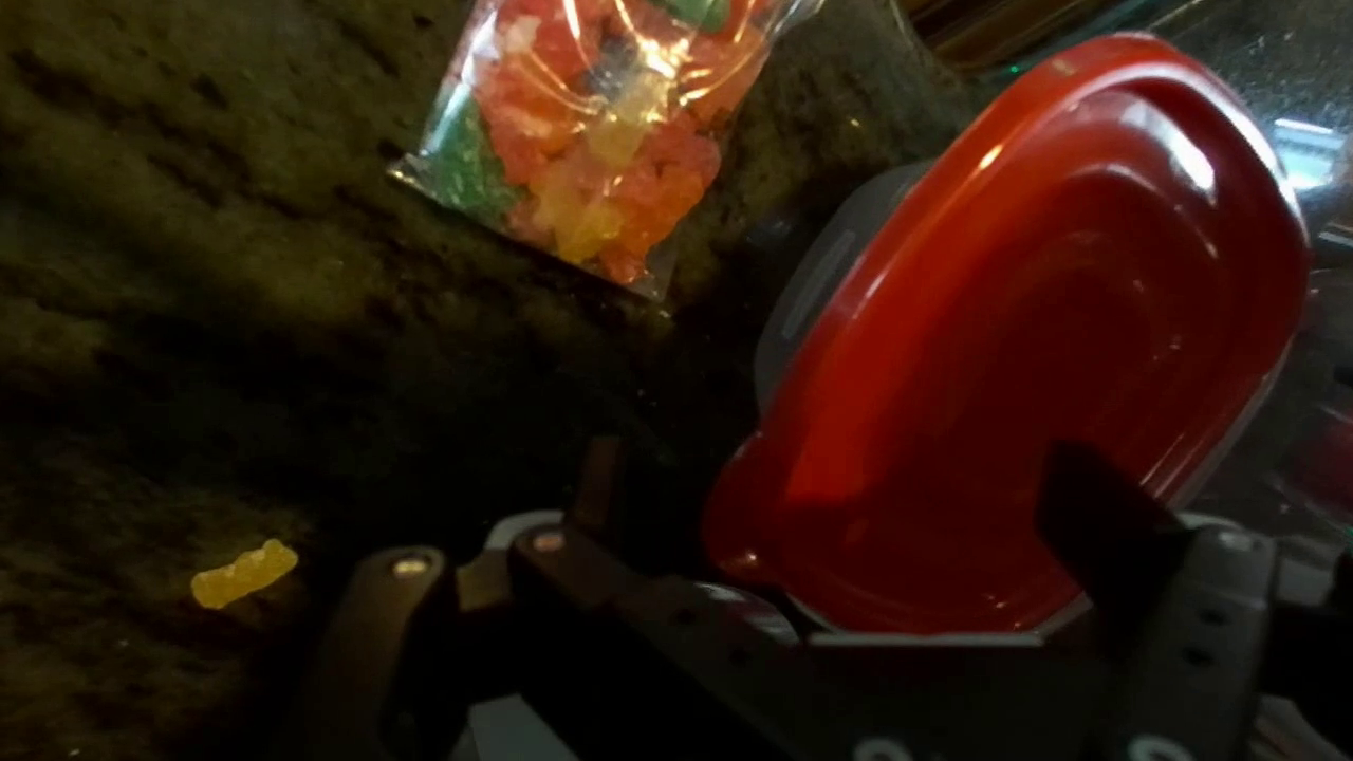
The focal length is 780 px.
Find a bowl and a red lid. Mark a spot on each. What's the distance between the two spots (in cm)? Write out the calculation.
Bowl: at (809, 284), depth: about 26.6 cm
Red lid: at (1015, 318), depth: about 18.4 cm
Difference across the image: about 4.0 cm
Depth difference = 26.6 - 18.4 = 8.2 cm
Straight-line distance = sqrt(difference across the image^2 + depth difference^2) = sqrt(4.0^2 + 8.2^2) = 9.1 cm
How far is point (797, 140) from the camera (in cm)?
24.6
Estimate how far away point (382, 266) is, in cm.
21.6
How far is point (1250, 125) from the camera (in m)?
0.180
